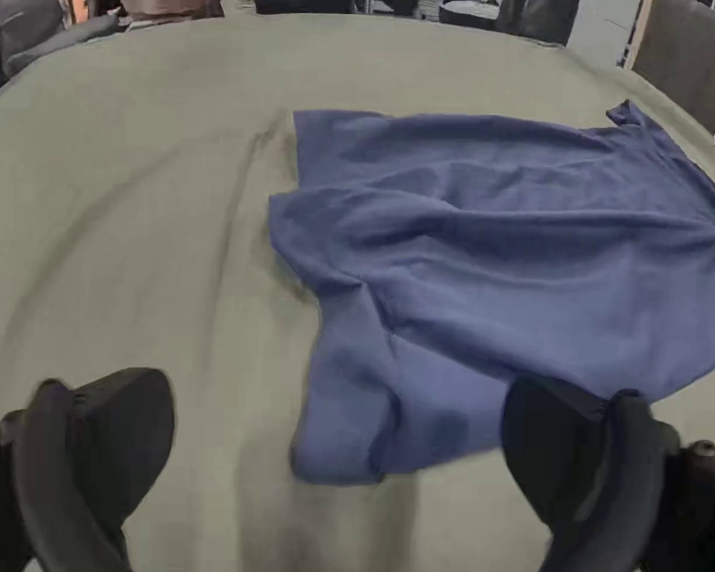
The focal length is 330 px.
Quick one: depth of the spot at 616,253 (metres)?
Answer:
~0.21 metres
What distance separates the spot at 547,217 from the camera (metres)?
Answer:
~0.20 metres
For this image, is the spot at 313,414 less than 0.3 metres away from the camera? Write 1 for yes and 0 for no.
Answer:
1
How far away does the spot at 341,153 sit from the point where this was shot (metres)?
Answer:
~0.25 metres
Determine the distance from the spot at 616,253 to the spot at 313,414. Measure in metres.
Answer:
~0.24 metres
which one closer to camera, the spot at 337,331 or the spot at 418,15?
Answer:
The spot at 337,331
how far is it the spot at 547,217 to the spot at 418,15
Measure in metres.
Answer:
~3.63 metres
